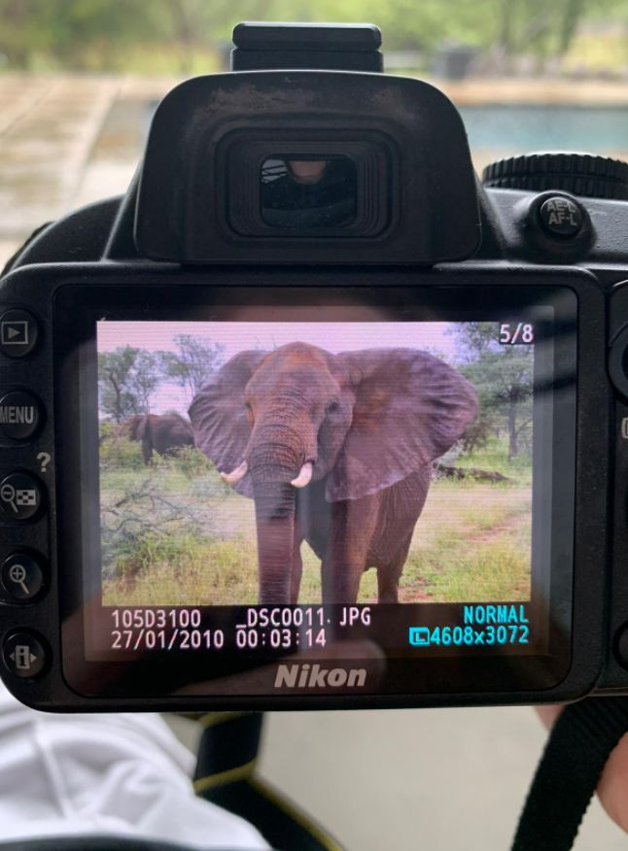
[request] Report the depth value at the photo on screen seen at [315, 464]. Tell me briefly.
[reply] In camera coordinates, the photo on screen seen at [315, 464] has a depth of 21.1 cm.
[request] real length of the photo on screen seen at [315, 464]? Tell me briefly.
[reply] Measured end to end, the photo on screen seen at [315, 464] is approximately 6.0 cm.
